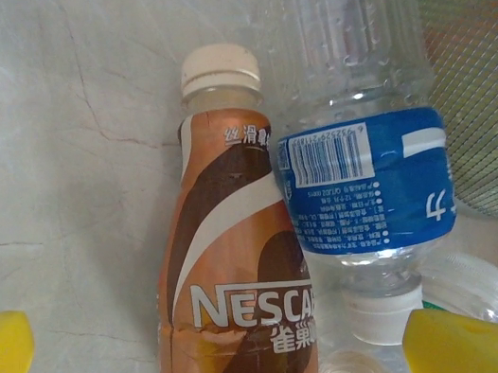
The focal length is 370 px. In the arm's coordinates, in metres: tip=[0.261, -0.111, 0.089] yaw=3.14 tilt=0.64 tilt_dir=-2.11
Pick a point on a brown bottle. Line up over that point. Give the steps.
Brown bottle: pixel (237, 340)
Where the gripper would land: (191, 310)
Error right in the image ≈ 0.012 m
Error up in the image ≈ -0.007 m
Image right, in the arm's axes = (cos(yaw), sin(yaw)) = (cos(3.14), sin(3.14)) = (-1.000, 0.002)
Image up, in the arm's axes = (-sin(yaw), cos(yaw)) = (-0.002, -1.000)
Move = error right × image right + error up × image up = 0.012 × (-1.000, 0.002) + (-0.007) × (-0.002, -1.000) = (-0.012, 0.007) m
New position = tip + move = (0.261, -0.111) + (-0.012, 0.007) = (0.249, -0.104) m
Distance to move = √((-0.012)² + 0.007²) = 0.014 m
Lined up before moving (within 0.02 m)? 0.014 < 0.02, so yes
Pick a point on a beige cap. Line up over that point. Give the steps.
Beige cap: pixel (224, 64)
Where the gripper would land: (191, 310)
Error right in the image ≈ 0.019 m
Error up in the image ≈ 0.086 m
Image right, in the arm's axes = (cos(yaw), sin(yaw)) = (cos(3.14), sin(3.14)) = (-1.000, 0.002)
Image up, in the arm's axes = (-sin(yaw), cos(yaw)) = (-0.002, -1.000)
Move = error right × image right + error up × image up = 0.019 × (-1.000, 0.002) + 0.086 × (-0.002, -1.000) = (-0.019, -0.086) m
New position = tip + move = (0.261, -0.111) + (-0.019, -0.086) = (0.242, -0.197) m
Distance to move = √((-0.019)² + (-0.086)²) = 0.088 m
Lined up before moving (within 0.02 m)? 0.088 ≥ 0.02, so no
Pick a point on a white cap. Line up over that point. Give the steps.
White cap: pixel (378, 318)
Where the gripper would land: (191, 310)
Error right in the image ≈ 0.080 m
Error up in the image ≈ -0.012 m
Image right, in the arm's axes = (cos(yaw), sin(yaw)) = (cos(3.14), sin(3.14)) = (-1.000, 0.002)
Image up, in the arm's axes = (-sin(yaw), cos(yaw)) = (-0.002, -1.000)
Move = error right × image right + error up × image up = 0.080 × (-1.000, 0.002) + (-0.012) × (-0.002, -1.000) = (-0.080, 0.012) m
New position = tip + move = (0.261, -0.111) + (-0.080, 0.012) = (0.181, -0.099) m
Distance to move = √((-0.080)² + 0.012²) = 0.081 m
Lined up before moving (within 0.02 m)? 0.081 ≥ 0.02, so no
